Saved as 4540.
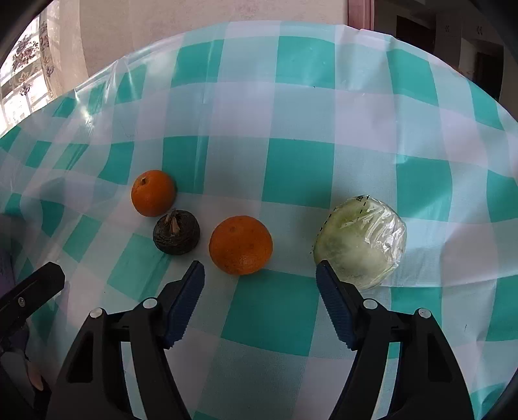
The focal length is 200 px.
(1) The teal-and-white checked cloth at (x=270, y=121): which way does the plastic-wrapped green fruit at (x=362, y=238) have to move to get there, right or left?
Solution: Left
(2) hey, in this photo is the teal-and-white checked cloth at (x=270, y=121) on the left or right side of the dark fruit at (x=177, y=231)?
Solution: Right
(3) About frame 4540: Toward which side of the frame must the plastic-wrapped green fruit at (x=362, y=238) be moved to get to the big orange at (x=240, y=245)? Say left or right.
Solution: Left
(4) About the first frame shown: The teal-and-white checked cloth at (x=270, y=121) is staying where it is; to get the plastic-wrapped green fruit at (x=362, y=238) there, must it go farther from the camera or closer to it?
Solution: Farther
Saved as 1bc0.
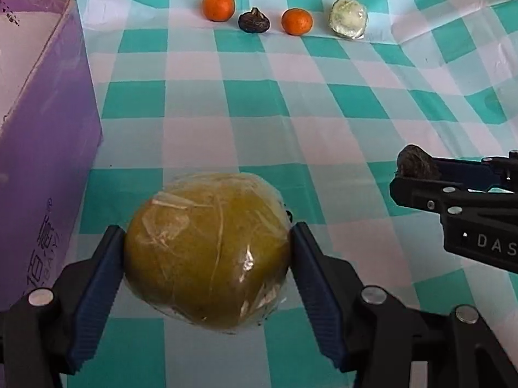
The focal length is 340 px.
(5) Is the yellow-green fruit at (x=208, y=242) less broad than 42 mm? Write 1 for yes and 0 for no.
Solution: 0
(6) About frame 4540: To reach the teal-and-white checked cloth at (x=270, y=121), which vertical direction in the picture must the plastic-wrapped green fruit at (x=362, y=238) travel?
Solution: Up
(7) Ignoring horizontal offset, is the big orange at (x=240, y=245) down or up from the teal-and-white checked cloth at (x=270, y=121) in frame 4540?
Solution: Down
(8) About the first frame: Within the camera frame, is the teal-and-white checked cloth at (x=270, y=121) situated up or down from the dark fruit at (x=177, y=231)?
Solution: Up
